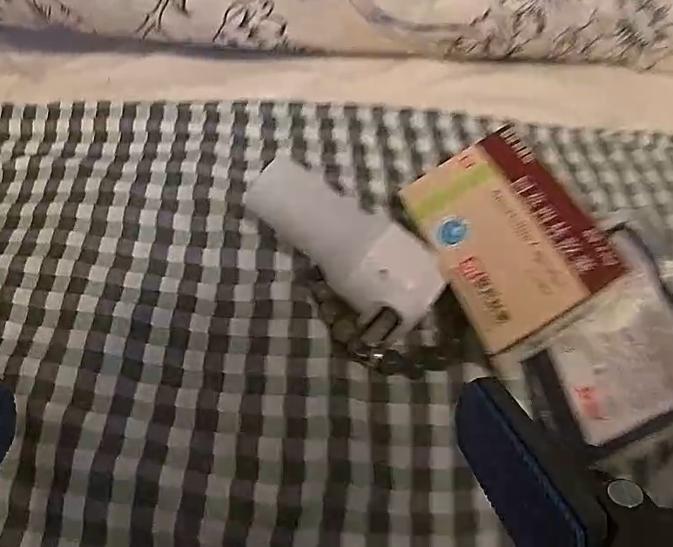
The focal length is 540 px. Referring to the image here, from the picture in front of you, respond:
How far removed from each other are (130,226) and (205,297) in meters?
0.063

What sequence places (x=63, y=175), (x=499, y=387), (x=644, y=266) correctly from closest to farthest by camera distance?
(x=499, y=387), (x=644, y=266), (x=63, y=175)

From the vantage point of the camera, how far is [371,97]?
14.45 inches

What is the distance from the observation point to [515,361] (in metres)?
0.246

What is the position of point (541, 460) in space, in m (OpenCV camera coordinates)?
(0.038, 0.033, 0.088)

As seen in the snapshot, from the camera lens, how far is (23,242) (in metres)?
0.260

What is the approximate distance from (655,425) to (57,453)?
0.833 feet

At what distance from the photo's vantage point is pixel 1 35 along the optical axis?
1.333ft

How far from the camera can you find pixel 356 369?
24.3cm

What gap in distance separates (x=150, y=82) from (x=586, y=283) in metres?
0.323

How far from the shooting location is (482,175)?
0.261 metres

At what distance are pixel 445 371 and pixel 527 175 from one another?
101 millimetres

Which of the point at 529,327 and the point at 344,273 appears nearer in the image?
the point at 529,327

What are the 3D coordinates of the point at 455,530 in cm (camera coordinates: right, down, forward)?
(5.3, 10.5, 20.1)

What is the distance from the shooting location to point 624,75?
430 mm

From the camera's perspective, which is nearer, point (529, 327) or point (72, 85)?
point (529, 327)

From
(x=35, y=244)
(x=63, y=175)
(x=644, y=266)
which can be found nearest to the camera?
(x=644, y=266)

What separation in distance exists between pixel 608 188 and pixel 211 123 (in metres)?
0.269

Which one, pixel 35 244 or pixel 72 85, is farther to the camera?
pixel 72 85

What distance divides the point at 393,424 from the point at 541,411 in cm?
7.0

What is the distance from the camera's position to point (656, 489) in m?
0.211

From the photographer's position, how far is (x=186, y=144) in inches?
12.52

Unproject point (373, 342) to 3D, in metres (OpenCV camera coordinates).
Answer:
(0.018, 0.032, 0.247)
